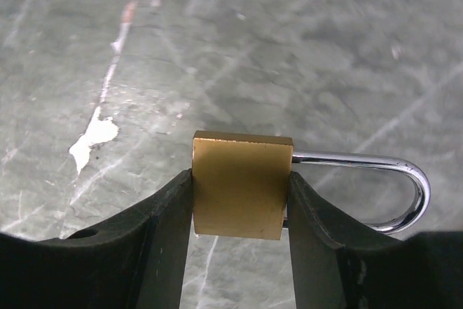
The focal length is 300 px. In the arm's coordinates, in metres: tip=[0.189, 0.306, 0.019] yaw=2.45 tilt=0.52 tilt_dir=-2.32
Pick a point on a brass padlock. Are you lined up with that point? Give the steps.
Brass padlock: at (243, 162)
Spot straight below the gripper: (240, 177)
Offset right in the image ~ 0.003 m
Offset up in the image ~ 0.014 m
Image right, in the arm's axes = (cos(yaw), sin(yaw)) = (cos(2.45), sin(2.45)) = (-0.770, 0.638)
Image up, in the arm's axes = (-sin(yaw), cos(yaw)) = (-0.638, -0.770)
Move = offset right * image right + offset up * image up = 0.003 * (-0.770, 0.638) + 0.014 * (-0.638, -0.770) = (-0.011, -0.009) m
Target = tip + move = (0.189, 0.306) + (-0.011, -0.009) = (0.178, 0.297) m
Distance to move = sqrt((-0.011)**2 + (-0.009)**2) = 0.014 m
Lined up (within 0.02 m)? 0.014 < 0.02, so yes
